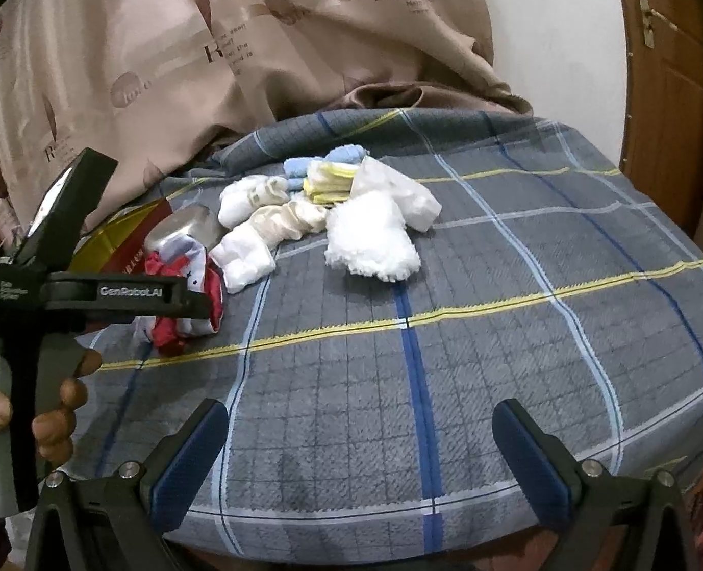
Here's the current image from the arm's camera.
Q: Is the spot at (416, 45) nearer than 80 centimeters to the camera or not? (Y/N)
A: Y
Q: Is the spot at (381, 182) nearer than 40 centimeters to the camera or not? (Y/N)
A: Y
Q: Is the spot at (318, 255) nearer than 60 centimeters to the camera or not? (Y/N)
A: Y
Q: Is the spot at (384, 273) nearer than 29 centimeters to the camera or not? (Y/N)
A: Y
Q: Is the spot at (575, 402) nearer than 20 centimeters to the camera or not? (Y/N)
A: Y
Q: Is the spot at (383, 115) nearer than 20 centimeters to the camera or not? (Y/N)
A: N
